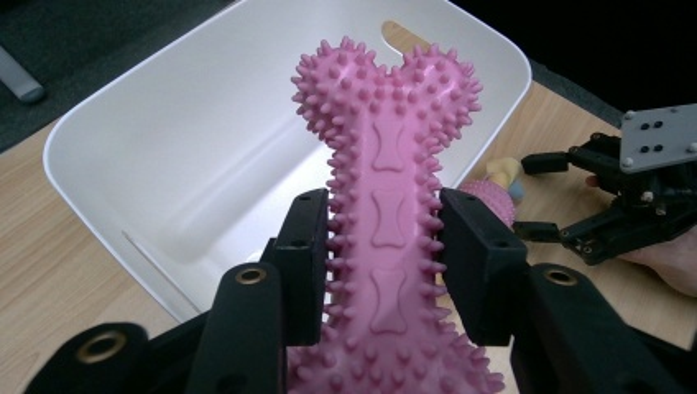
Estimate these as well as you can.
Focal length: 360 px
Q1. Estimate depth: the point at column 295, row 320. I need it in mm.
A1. 74 millimeters

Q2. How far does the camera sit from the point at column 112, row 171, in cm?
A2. 22.5 centimeters

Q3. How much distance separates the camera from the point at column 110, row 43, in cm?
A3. 126.8 centimeters

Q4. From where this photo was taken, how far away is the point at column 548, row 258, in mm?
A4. 336 millimeters

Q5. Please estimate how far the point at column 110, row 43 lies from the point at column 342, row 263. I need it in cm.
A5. 156.1 centimeters

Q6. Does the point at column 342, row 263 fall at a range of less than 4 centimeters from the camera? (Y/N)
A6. N

